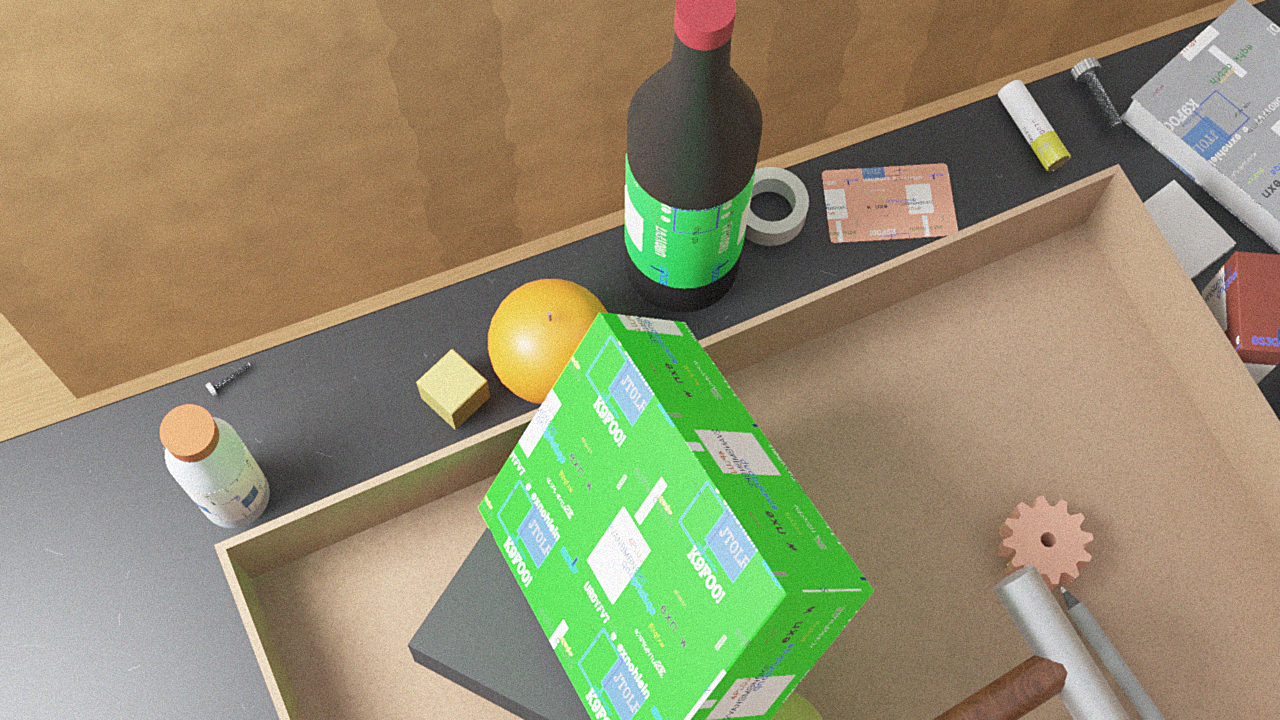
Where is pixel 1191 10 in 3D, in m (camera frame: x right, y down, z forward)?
(0.627, -0.397, 1.892)

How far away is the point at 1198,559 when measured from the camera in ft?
3.387

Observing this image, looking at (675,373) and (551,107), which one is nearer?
(675,373)

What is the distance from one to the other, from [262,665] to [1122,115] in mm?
677

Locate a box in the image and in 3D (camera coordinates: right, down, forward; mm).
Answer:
[667,536], at (14, 91, 861)

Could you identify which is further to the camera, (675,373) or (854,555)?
(854,555)

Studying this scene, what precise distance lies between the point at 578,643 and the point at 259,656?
180 mm

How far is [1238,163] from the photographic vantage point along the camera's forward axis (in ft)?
3.623

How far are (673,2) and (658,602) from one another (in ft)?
2.411

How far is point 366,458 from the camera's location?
1.051 meters

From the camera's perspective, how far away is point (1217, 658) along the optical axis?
39.77 inches

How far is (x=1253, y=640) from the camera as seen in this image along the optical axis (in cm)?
101.4

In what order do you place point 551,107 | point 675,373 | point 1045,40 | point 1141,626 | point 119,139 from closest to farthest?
point 675,373
point 1141,626
point 119,139
point 551,107
point 1045,40

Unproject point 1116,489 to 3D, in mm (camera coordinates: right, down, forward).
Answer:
(300, 82, 1048)

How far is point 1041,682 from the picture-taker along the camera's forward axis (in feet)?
3.004

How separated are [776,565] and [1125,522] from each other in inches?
13.04

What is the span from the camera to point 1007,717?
3.000 feet

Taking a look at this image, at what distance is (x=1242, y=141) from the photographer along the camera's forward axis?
43.71 inches

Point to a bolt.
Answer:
(226, 379)
